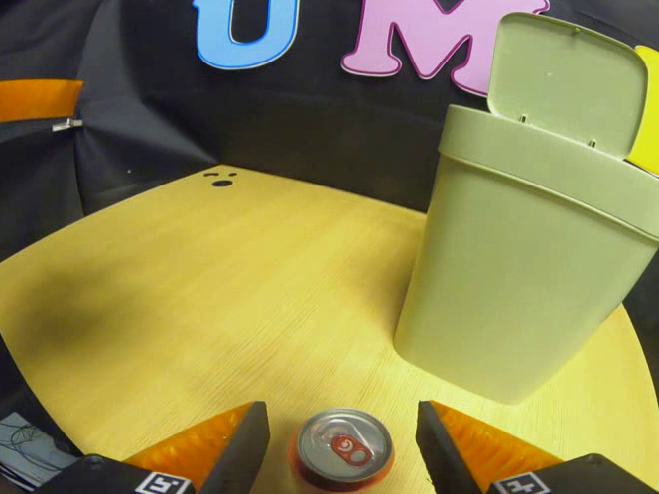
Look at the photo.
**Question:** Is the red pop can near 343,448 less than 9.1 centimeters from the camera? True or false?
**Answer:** false

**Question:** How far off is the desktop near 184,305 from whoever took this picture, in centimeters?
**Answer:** 37.2 centimeters

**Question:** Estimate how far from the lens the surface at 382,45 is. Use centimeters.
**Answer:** 46.4 centimeters

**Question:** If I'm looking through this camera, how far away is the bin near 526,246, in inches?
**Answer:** 8.0 inches

